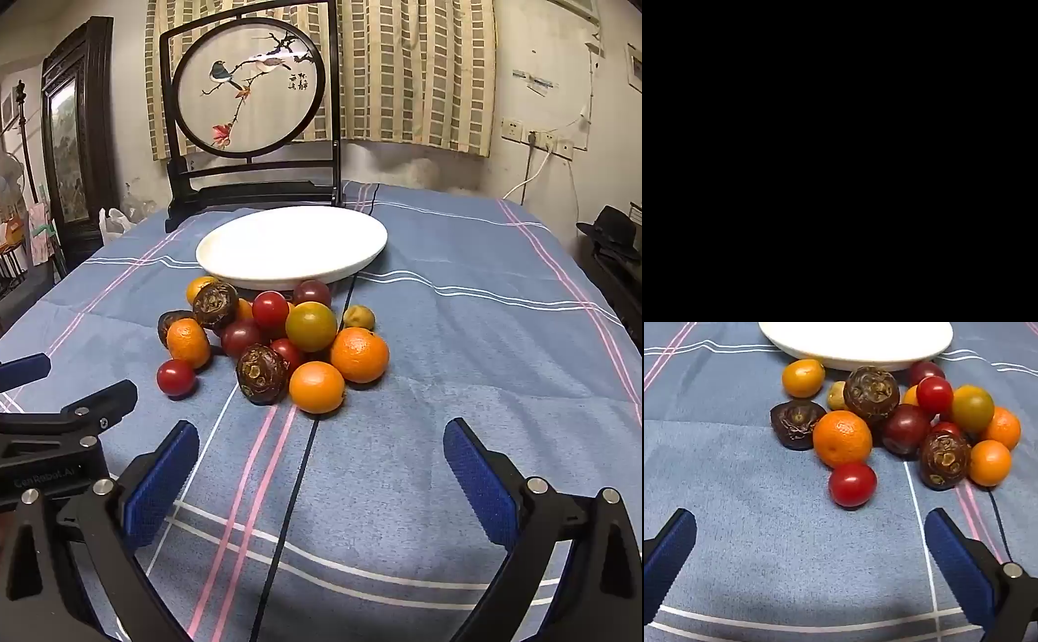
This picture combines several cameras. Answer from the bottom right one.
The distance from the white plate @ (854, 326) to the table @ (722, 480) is 28 centimeters.
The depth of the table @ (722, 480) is 20 centimeters.
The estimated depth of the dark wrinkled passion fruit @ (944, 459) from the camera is 19 centimeters.
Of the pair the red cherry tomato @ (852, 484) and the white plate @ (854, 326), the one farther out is the white plate.
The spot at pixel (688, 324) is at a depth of 34 centimeters.
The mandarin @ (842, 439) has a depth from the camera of 19 centimeters.
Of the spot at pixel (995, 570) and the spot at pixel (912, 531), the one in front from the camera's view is the spot at pixel (995, 570).
